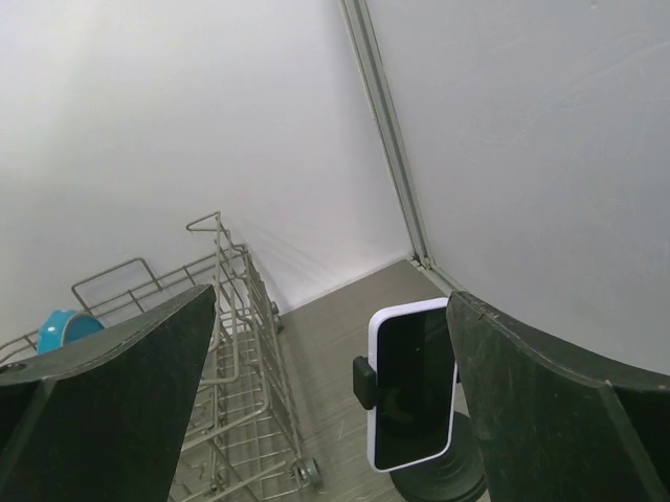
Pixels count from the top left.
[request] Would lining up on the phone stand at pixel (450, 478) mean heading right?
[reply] yep
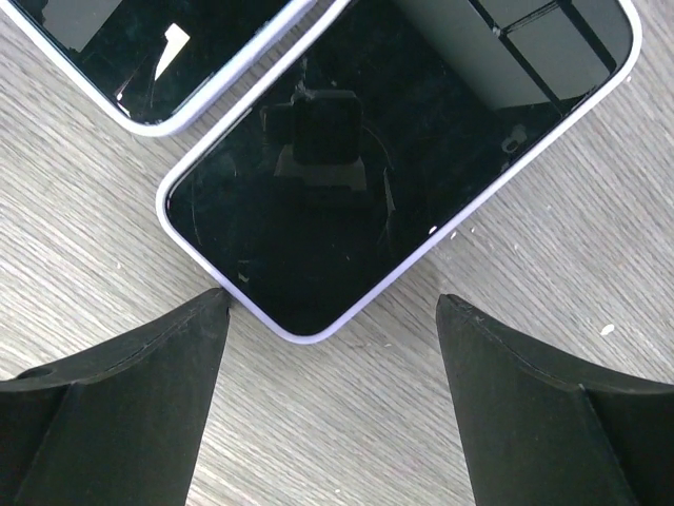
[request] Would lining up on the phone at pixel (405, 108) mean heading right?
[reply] yep
